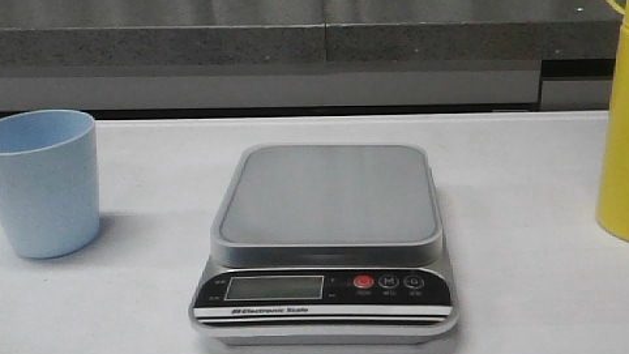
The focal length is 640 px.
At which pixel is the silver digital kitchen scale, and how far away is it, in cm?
(325, 255), 38.6 cm
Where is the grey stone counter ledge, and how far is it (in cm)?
(435, 4), 129.1 cm
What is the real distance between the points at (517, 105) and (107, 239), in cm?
42.1
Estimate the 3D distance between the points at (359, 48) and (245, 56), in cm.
11.2
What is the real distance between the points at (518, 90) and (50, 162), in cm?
45.2
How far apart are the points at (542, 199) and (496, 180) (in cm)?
4.5
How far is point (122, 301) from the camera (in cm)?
38.8
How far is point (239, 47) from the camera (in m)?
0.63
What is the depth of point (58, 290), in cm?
39.7
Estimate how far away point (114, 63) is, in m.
0.64
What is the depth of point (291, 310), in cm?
34.5
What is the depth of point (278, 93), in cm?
66.7
